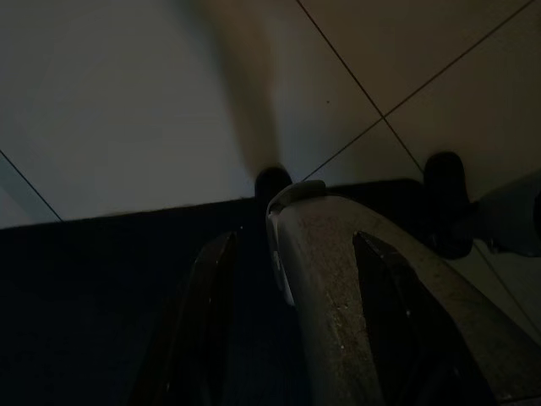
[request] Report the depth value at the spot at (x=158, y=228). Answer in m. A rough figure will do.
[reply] Around 0.58 metres.
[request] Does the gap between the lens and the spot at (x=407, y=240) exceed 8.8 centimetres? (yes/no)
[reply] Yes.
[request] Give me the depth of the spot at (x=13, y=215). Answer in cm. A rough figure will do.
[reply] Roughly 60 centimetres from the viewpoint.
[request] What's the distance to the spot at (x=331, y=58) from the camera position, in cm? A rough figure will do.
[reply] Roughly 55 centimetres.
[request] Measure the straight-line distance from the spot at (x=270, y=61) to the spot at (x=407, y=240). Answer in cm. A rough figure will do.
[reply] They're about 47 centimetres apart.
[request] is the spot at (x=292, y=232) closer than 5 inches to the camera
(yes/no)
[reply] No.
